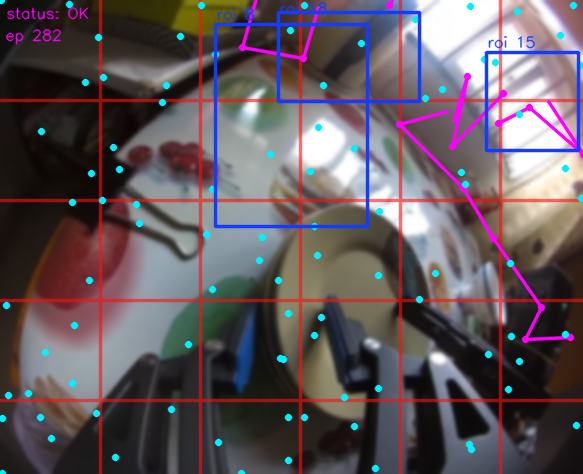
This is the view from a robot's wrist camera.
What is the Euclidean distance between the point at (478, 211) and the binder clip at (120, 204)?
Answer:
roughly 714 mm
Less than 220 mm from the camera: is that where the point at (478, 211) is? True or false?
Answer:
False
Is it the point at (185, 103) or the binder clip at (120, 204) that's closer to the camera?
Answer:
The nearer one is the binder clip at (120, 204).
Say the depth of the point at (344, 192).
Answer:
It's 212 mm away.
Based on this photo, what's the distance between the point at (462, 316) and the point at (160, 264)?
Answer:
Roughly 424 mm.
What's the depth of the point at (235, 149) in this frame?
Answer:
It's roughly 163 mm from the lens.
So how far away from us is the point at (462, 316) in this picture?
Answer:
I'd estimate 287 mm.
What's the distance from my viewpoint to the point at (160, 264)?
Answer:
I'd estimate 109 mm.
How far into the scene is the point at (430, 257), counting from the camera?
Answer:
Approximately 268 mm.
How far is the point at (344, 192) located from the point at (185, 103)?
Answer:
roughly 174 mm
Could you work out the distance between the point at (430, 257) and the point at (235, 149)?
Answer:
Just about 276 mm.
